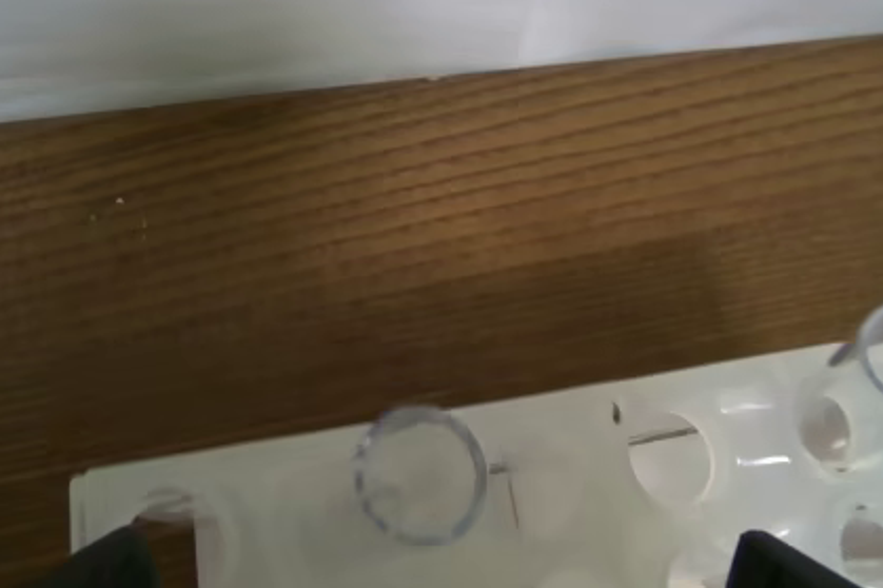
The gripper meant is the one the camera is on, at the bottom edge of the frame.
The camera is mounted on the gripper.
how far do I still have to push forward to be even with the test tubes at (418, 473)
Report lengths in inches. 0.8 inches.
